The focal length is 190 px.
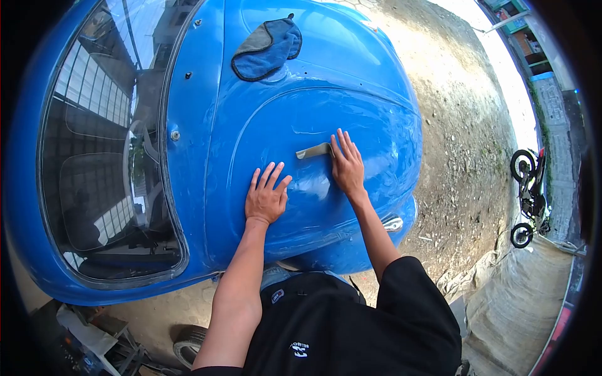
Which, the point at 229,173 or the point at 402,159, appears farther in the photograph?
the point at 402,159

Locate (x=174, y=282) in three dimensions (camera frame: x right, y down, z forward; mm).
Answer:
(-328, 228, 389)

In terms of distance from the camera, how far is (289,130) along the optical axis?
0.469 meters

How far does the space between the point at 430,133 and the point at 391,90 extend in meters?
1.369

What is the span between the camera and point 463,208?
1.606 m

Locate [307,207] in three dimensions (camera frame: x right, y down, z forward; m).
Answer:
(0.023, 0.033, 0.531)

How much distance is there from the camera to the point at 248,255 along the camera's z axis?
0.335m

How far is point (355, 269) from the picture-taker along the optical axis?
0.801 m

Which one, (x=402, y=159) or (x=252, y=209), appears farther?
(x=402, y=159)

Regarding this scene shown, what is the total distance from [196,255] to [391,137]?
0.719m

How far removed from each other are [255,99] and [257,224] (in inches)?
12.08

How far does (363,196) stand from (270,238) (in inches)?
10.81

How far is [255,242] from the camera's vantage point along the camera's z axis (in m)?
0.381

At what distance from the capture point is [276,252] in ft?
1.777

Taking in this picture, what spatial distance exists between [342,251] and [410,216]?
16.63 inches

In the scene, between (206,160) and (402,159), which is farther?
(402,159)

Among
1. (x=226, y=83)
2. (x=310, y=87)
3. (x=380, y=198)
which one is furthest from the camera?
(x=380, y=198)

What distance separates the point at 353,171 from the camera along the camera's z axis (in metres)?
0.473

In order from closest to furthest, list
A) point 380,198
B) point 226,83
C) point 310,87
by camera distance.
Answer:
1. point 226,83
2. point 310,87
3. point 380,198

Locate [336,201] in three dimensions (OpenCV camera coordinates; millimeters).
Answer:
(108, 16, 557)

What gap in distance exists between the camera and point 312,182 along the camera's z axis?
515 millimetres

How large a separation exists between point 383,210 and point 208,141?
1.977ft

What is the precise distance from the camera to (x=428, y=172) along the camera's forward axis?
1.542m
